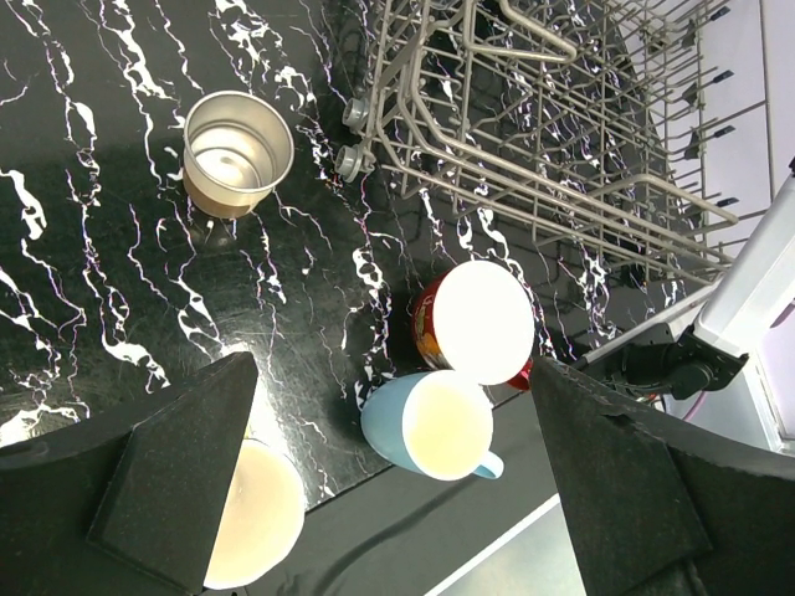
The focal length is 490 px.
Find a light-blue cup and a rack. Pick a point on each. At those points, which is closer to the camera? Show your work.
Light-blue cup: at (429, 421), depth ≈ 38.6 cm
Rack: at (550, 114), depth ≈ 63.6 cm
Comparison: 38.6 < 63.6
Answer: light-blue cup
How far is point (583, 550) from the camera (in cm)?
10.9
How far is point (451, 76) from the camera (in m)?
0.566
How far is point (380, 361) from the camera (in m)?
0.465
